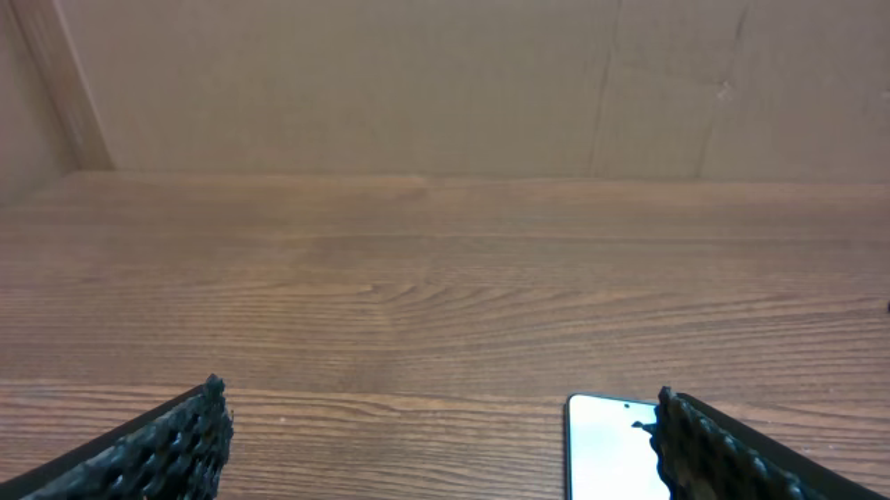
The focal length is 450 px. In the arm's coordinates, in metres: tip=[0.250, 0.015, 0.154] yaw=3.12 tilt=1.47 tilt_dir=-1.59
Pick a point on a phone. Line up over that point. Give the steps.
Phone: at (609, 453)
Spot straight below the gripper: below the picture
Error right in the picture ~ 0.097 m
Error up in the picture ~ 0.095 m
Picture right, in the arm's axes = (cos(yaw), sin(yaw)) = (cos(3.12), sin(3.12)) = (-1.000, 0.022)
Picture up, in the arm's axes = (-sin(yaw), cos(yaw)) = (-0.022, -1.000)
Move = error right * picture right + error up * picture up = 0.097 * (-1.000, 0.022) + 0.095 * (-0.022, -1.000) = (-0.099, -0.093) m
New position = tip + move = (0.250, 0.015) + (-0.099, -0.093) = (0.151, -0.078) m
Length of the move = sqrt((-0.099)**2 + (-0.093)**2) = 0.136 m
Lined up before moving (within 0.02 m)? 0.136 >= 0.02, so no
